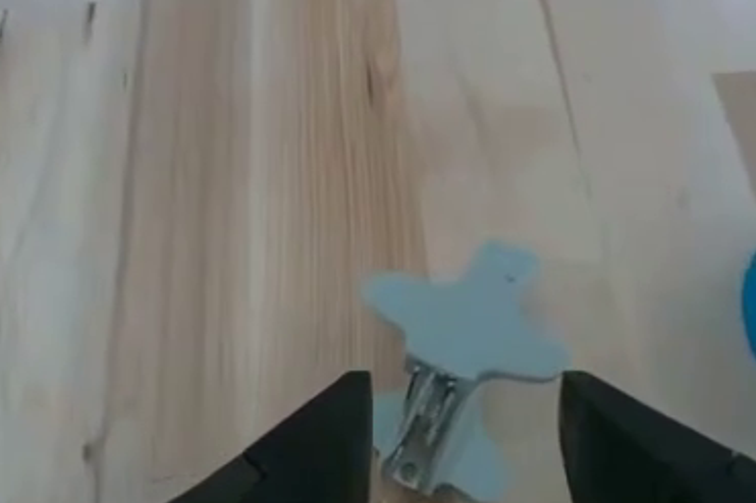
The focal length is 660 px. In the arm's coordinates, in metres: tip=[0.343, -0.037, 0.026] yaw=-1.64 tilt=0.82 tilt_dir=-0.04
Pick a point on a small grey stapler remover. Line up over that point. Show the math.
Small grey stapler remover: at (475, 341)
Where the gripper would land: (463, 445)
Offset right in the picture ≈ 0.002 m
Offset up in the picture ≈ 0.014 m
Picture right, in the arm's axes = (cos(yaw), sin(yaw)) = (cos(-1.64), sin(-1.64)) = (-0.069, -0.998)
Picture up, in the arm's axes = (-sin(yaw), cos(yaw)) = (0.998, -0.069)
Move = offset right * picture right + offset up * picture up = 0.002 * (-0.069, -0.998) + 0.014 * (0.998, -0.069) = (0.014, -0.003) m
Goal = tip + move = (0.343, -0.037) + (0.014, -0.003) = (0.357, -0.040) m
Length of the move = sqrt(0.014^2 + (-0.003)^2) = 0.014 m
Already lined up (within 0.02 m)? 0.014 < 0.02, so yes
